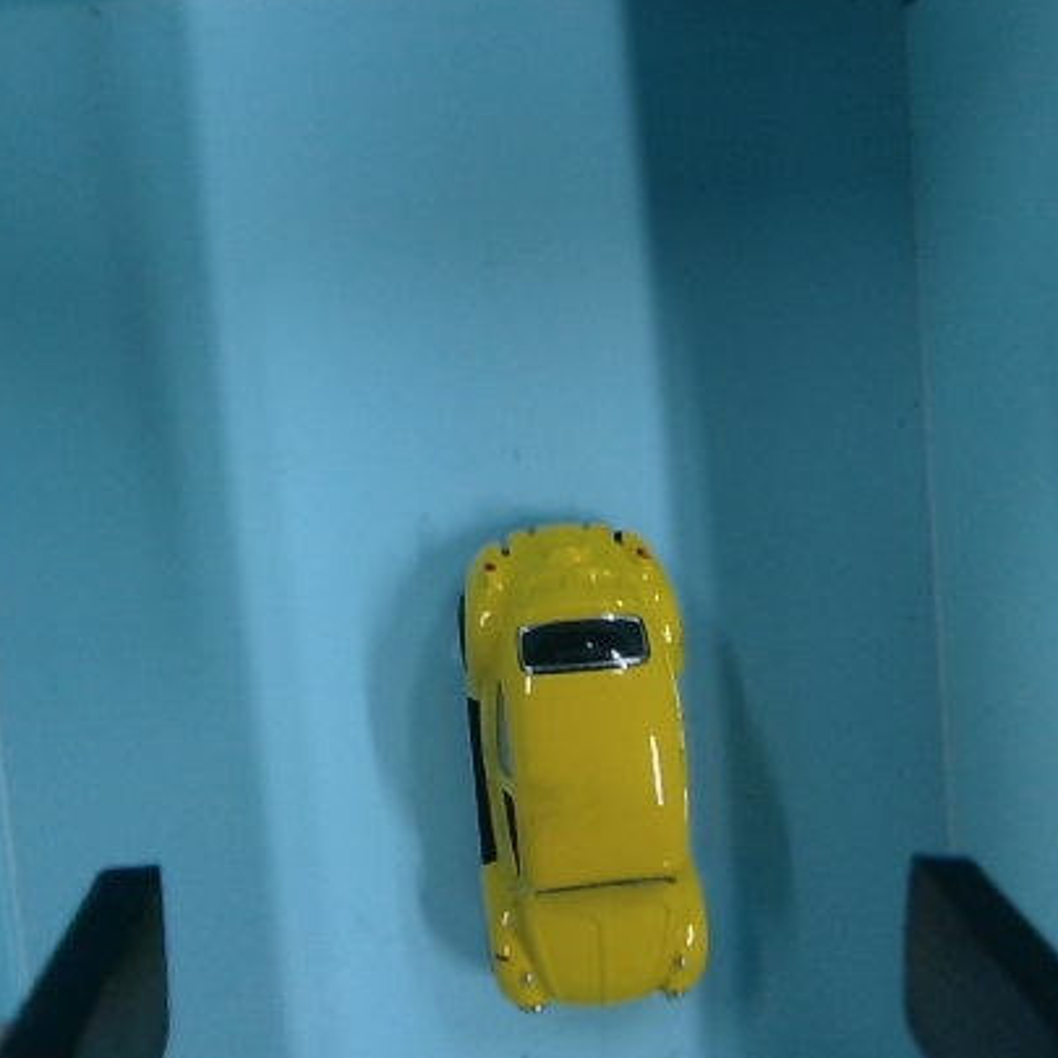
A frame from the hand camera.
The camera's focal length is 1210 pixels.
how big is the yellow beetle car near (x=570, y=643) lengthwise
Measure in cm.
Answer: around 10.0 cm
